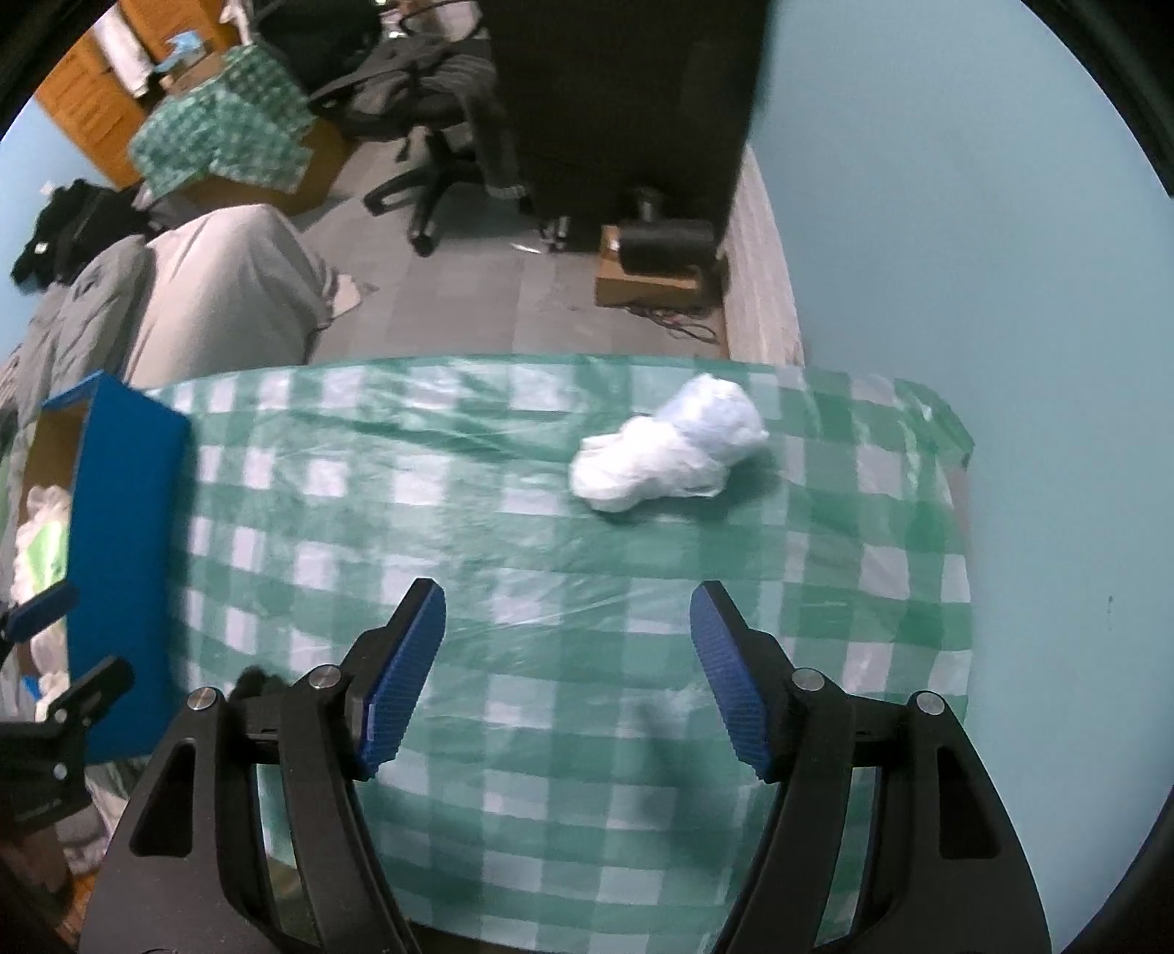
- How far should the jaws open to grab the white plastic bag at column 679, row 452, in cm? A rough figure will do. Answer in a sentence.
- For the white plastic bag at column 679, row 452, the width is 4 cm.
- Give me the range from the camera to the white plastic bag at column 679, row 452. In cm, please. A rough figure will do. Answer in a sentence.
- The z-distance from the camera to the white plastic bag at column 679, row 452 is 20 cm.
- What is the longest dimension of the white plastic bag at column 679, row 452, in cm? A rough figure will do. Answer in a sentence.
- The estimate for the length of the white plastic bag at column 679, row 452 is 9 cm.
